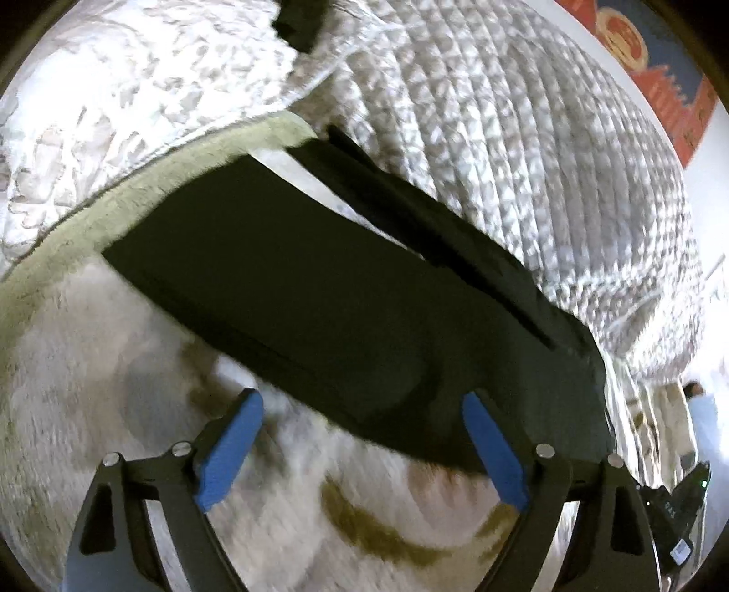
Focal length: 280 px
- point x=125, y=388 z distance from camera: 0.081 m
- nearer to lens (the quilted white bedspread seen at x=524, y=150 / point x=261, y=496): Point x=261, y=496
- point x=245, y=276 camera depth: 0.144 m
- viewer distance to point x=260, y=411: 0.100 m
